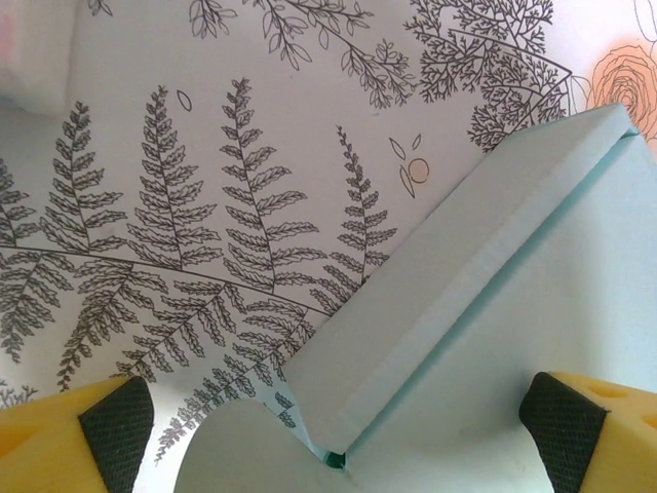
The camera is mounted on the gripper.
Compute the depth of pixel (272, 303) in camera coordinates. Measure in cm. 11.2 centimetres, roughly.
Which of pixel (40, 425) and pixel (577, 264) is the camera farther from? pixel (577, 264)
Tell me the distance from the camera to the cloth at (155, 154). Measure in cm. I'd say 9.7 centimetres.
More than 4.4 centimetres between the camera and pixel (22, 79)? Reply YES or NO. YES
